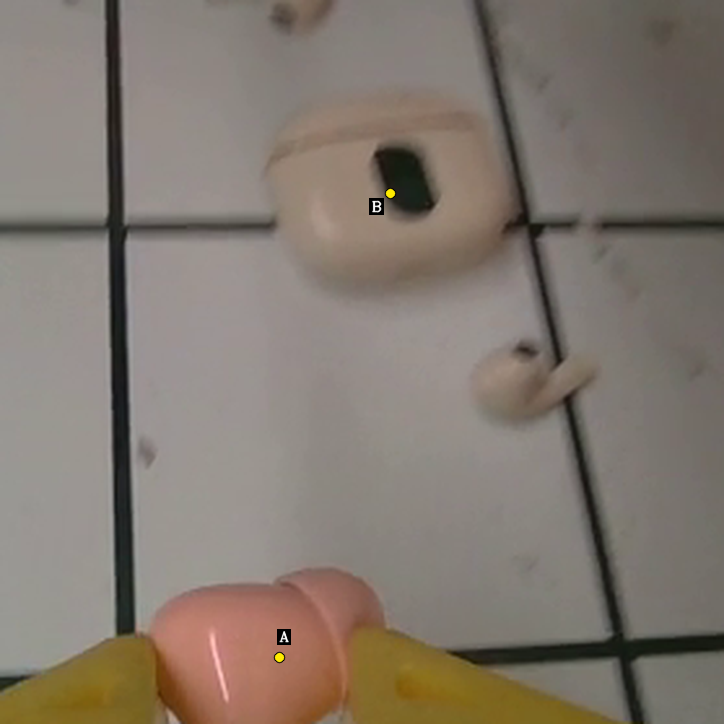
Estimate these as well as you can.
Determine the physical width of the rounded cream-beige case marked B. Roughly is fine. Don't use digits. fifty-three millimetres
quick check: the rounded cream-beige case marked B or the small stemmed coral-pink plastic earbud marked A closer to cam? the small stemmed coral-pink plastic earbud
